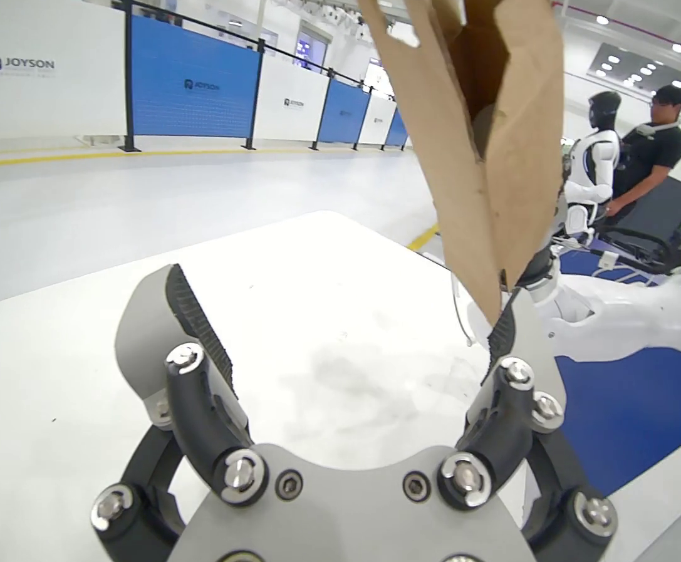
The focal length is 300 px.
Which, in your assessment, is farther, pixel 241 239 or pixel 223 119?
pixel 223 119

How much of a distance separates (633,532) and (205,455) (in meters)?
1.810

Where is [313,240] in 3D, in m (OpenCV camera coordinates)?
(-0.060, -0.090, 0.678)

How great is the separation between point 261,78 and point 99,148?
72.63 inches

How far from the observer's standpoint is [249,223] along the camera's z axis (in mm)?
2169

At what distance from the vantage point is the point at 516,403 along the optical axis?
7.3 cm

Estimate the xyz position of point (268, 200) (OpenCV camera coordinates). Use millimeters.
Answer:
(-626, -697, 2615)

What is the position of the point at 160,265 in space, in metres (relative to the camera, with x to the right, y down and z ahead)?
(-0.279, -0.024, 0.467)

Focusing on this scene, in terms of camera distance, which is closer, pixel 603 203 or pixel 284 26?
pixel 603 203

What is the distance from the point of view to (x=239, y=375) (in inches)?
13.65

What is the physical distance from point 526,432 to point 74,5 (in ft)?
10.374

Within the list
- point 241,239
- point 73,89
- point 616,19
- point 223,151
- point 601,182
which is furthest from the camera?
point 616,19

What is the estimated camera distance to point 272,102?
11.847 ft

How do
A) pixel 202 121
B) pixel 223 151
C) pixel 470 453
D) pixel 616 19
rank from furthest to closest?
pixel 616 19, pixel 223 151, pixel 202 121, pixel 470 453

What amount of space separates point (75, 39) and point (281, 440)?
3.044 m

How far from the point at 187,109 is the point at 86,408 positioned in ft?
11.114

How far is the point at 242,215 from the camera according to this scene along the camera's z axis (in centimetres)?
223.6

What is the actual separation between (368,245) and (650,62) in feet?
23.863

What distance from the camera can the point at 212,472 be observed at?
0.065 meters

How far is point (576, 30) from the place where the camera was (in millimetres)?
4891

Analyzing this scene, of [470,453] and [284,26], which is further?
[284,26]

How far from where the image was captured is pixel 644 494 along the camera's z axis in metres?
1.181

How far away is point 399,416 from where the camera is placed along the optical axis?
35.9 cm
